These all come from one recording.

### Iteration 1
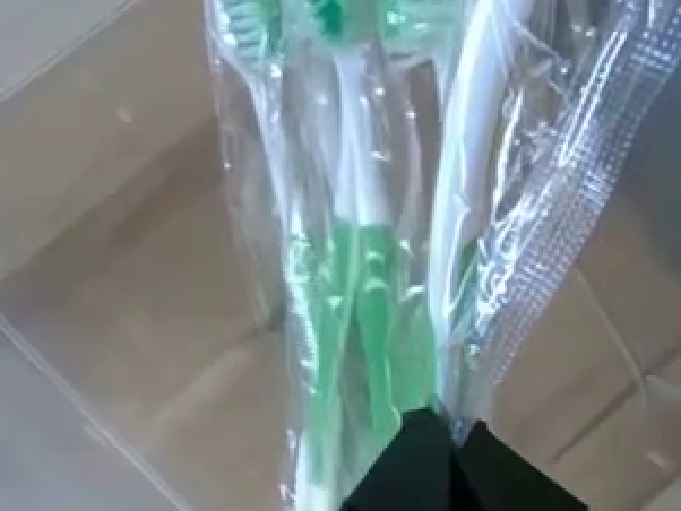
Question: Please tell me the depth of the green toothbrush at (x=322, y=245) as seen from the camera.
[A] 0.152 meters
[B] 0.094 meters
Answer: A


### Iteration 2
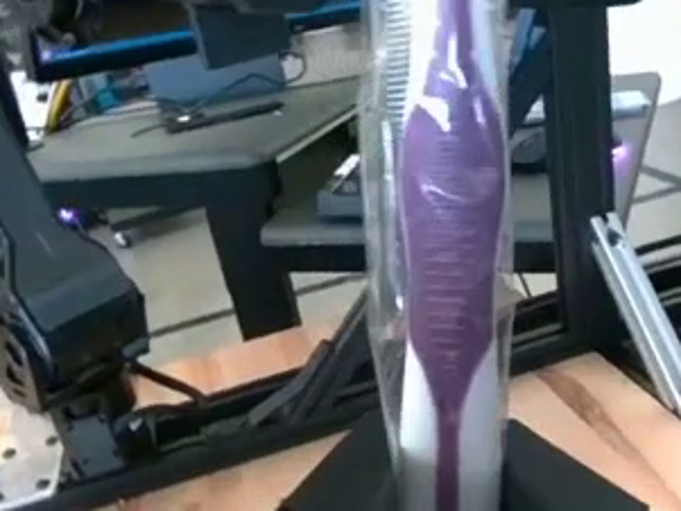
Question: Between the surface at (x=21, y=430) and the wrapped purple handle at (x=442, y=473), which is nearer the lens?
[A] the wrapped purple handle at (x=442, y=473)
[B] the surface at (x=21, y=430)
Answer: A


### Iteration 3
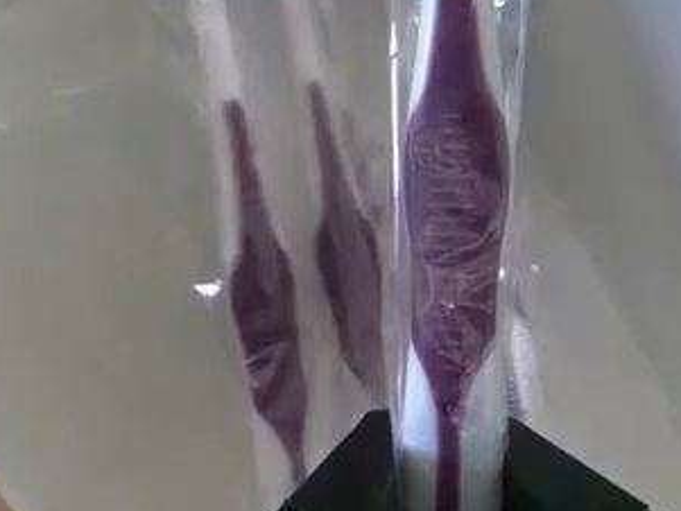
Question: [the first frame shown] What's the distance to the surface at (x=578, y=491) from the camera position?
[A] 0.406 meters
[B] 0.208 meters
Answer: B

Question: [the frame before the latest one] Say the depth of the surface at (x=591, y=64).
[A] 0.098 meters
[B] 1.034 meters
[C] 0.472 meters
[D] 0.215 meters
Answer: C


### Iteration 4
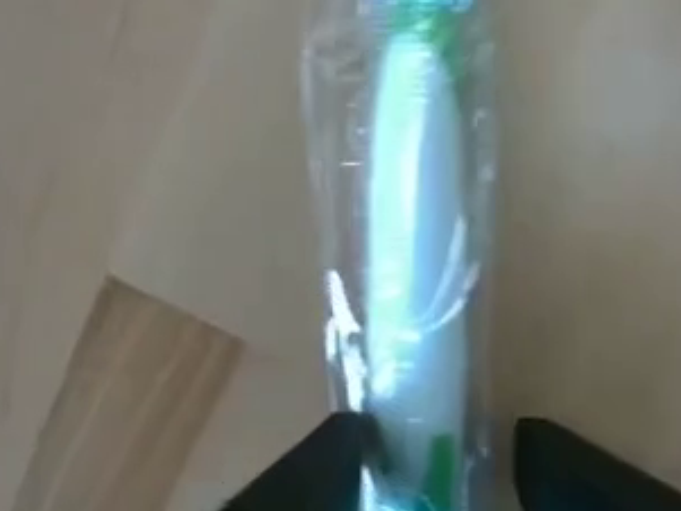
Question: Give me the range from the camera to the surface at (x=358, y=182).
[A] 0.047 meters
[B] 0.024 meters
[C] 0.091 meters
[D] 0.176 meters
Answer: C


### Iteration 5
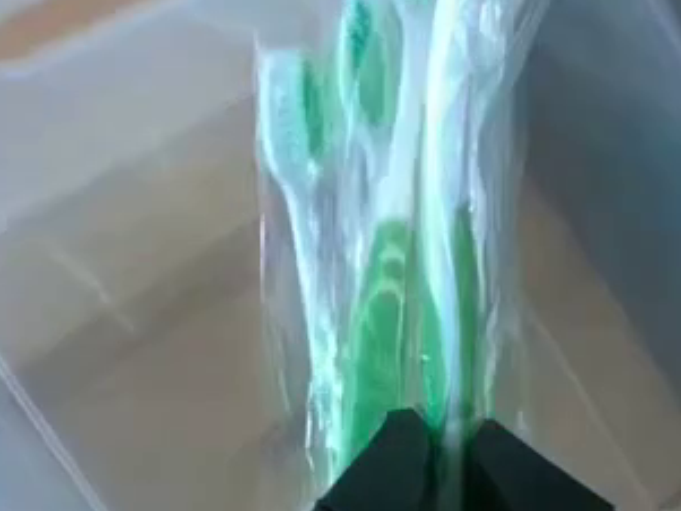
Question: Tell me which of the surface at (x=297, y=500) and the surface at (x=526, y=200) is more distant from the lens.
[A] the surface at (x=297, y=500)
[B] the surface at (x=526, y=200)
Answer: B


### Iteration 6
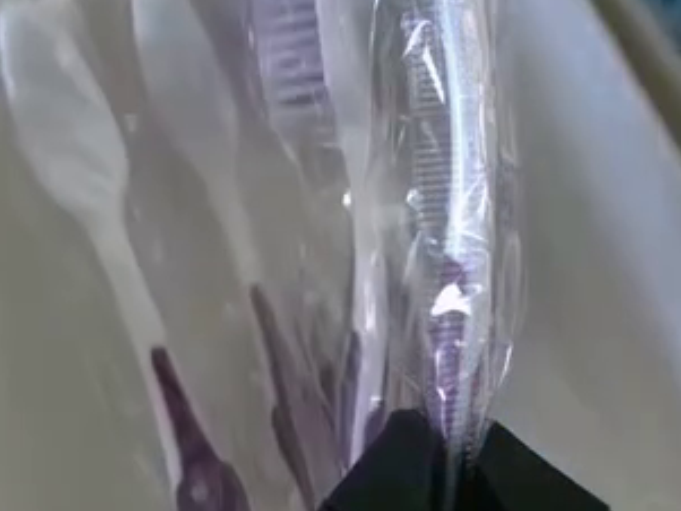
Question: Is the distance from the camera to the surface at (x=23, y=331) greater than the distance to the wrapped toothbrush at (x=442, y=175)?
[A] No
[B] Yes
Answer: B

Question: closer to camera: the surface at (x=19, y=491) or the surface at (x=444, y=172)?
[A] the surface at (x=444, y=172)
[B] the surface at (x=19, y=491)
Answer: A

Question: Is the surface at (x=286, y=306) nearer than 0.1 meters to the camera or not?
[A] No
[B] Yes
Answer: A

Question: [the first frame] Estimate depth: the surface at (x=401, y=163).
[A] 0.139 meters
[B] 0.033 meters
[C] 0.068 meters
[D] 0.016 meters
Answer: A

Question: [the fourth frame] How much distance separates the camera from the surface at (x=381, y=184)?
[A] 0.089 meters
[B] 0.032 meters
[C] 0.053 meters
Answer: A

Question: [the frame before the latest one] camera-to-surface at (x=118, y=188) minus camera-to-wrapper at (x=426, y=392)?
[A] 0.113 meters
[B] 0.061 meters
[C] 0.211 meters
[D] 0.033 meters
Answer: B

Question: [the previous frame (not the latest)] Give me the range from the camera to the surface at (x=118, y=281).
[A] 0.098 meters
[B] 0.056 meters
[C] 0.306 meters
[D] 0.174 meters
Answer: D

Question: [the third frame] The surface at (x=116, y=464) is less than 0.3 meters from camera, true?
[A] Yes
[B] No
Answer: A

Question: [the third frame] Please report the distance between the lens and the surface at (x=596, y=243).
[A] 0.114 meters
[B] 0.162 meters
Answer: B

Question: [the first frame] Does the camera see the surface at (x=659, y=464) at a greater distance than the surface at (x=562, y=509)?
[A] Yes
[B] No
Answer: A

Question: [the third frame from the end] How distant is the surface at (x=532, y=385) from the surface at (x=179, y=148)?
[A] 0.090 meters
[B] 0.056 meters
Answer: B

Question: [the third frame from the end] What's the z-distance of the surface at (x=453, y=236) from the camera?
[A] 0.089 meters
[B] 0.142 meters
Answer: A

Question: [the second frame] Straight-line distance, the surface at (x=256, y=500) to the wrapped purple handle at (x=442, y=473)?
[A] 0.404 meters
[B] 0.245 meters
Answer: A

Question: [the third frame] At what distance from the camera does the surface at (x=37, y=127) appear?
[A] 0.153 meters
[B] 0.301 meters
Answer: A

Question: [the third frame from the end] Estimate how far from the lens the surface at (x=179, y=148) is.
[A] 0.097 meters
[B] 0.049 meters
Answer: A

